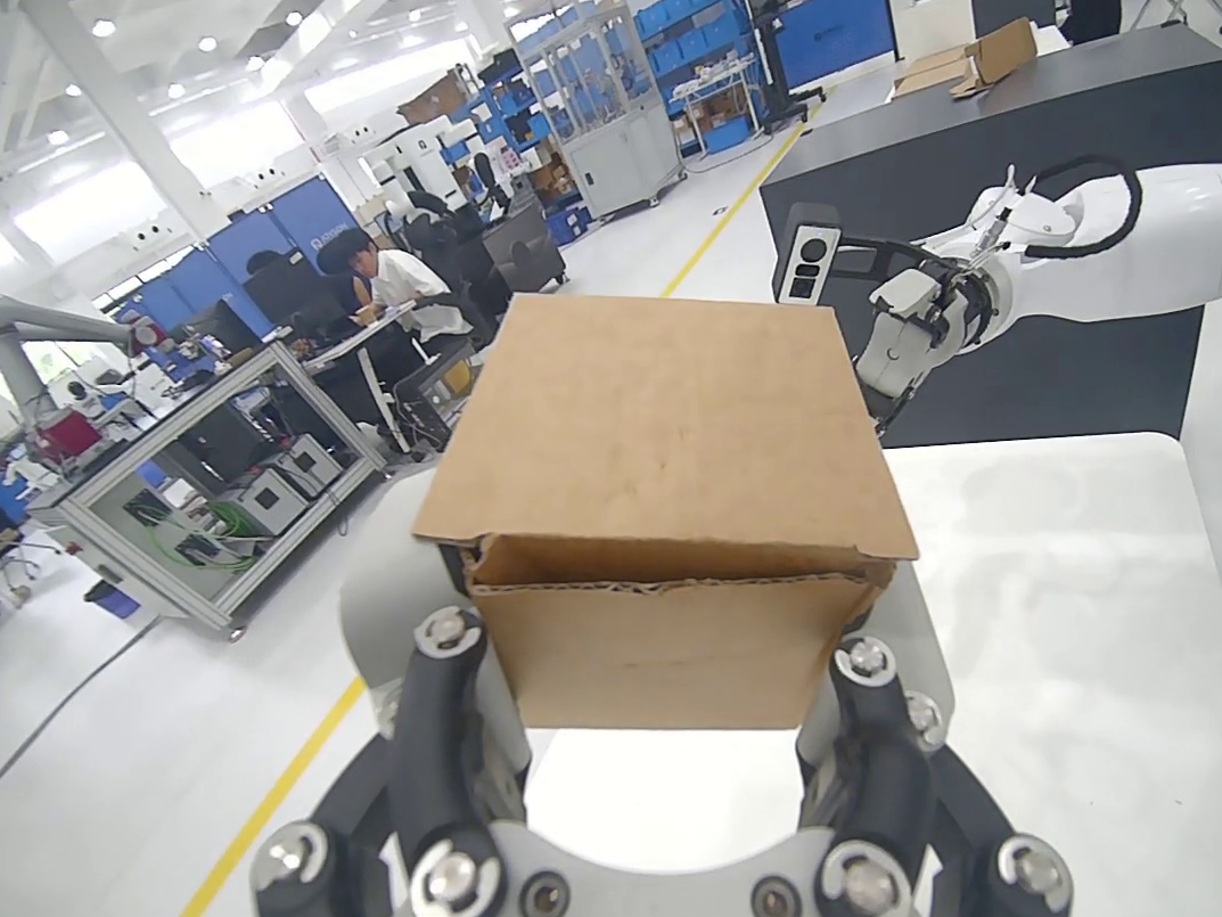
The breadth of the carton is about 8.5 centimeters.
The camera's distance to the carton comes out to 9.5 centimeters.
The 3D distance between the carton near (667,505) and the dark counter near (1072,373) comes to 131.6 centimeters.
